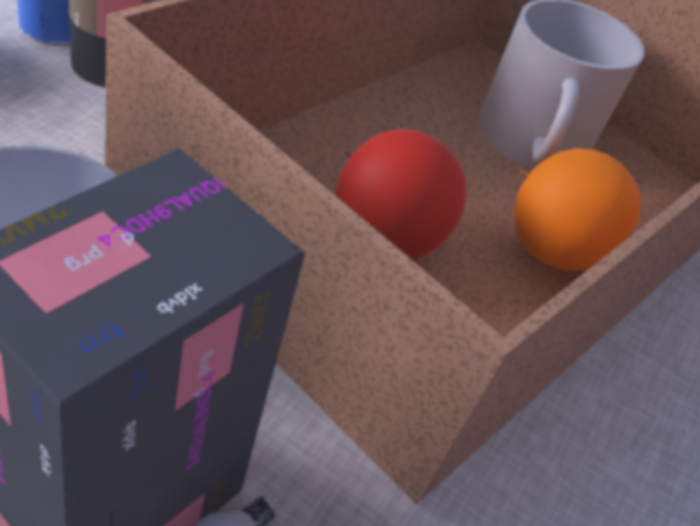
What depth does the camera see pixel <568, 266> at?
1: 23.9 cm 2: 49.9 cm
2: 49.9 cm
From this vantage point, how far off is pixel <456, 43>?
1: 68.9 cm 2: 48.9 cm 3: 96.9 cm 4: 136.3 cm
1: 68.9 cm
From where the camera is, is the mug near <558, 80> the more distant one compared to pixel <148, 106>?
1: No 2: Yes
2: Yes
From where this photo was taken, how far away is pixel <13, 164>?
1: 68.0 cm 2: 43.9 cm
2: 43.9 cm
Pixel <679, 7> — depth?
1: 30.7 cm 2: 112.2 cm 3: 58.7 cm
3: 58.7 cm
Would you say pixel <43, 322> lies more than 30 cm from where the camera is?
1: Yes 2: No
2: No
